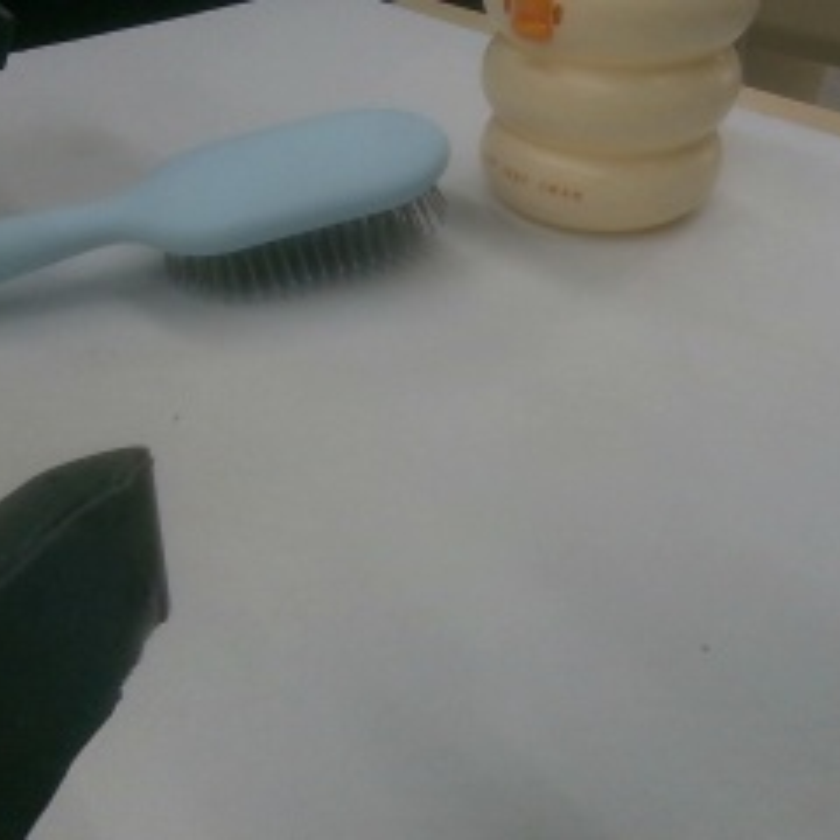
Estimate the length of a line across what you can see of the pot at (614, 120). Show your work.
Actual span ≈ 9.0 cm
Edge pixels: (491, 117), (722, 117)
Span in the image = 722 - 491 = 231 px
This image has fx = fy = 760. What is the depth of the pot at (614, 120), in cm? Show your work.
Distance = focal length * actual span / span in the image = 760 * 9.0 / 231 = 29.6 cm
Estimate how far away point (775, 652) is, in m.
0.17
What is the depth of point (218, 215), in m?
0.26
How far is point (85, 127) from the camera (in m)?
0.40
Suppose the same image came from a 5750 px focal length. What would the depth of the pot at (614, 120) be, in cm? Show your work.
Distance = focal length * actual span / span in the image = 5750 * 9.0 / 231 = 224.0 cm
